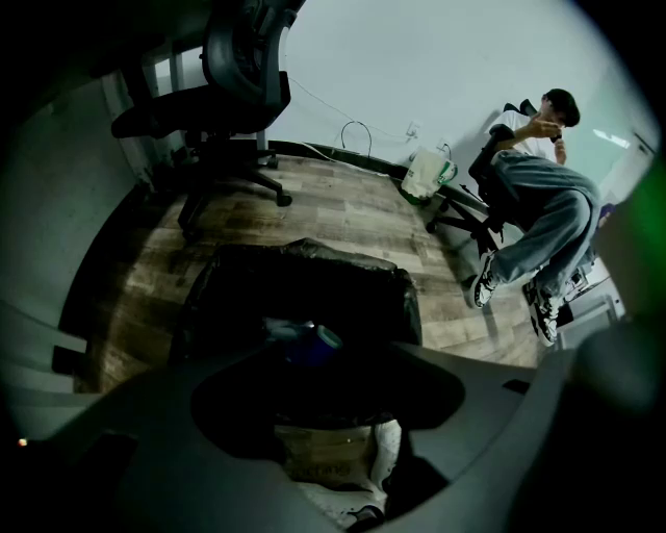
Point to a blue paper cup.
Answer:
[311, 340]

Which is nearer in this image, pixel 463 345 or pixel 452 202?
pixel 463 345

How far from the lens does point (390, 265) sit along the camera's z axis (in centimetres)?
21.7

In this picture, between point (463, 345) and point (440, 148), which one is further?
point (440, 148)

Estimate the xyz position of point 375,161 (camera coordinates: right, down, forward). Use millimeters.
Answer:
(292, -729, 963)

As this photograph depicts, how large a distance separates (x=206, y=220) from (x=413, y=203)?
3.666 feet

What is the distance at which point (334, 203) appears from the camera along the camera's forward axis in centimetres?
73.1

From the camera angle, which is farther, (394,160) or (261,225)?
(394,160)

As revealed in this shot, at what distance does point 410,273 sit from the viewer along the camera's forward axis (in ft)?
2.018

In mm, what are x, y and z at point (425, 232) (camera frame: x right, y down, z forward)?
(507, -185, 788)

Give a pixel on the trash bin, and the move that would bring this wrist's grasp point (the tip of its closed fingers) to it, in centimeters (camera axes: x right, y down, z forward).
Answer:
[401, 294], offset (8.1, -1.7, 8.5)

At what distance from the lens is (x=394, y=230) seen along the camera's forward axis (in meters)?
0.727

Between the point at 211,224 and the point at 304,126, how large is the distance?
0.780 metres

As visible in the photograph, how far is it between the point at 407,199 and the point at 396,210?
0.606 ft

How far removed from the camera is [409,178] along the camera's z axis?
0.853m

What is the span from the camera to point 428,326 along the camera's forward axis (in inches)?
20.02

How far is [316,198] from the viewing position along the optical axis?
28.50 inches

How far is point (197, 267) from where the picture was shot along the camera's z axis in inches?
17.17

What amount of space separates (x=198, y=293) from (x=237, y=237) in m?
0.453
